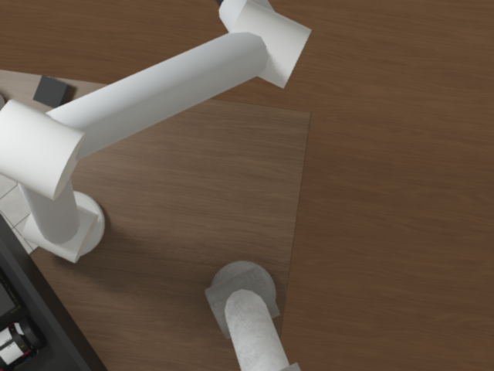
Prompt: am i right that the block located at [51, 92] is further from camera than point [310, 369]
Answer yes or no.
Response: No.

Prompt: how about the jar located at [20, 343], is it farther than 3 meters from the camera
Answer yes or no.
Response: No.

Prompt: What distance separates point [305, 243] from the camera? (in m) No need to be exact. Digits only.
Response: 3.0

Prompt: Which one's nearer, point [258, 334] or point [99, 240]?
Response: point [258, 334]

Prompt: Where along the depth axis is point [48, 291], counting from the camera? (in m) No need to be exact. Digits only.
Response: 2.0

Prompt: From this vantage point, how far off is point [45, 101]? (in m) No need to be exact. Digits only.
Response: 2.0

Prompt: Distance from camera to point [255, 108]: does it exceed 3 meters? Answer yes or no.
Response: No.

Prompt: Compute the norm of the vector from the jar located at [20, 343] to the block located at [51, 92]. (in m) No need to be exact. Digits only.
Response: 0.4

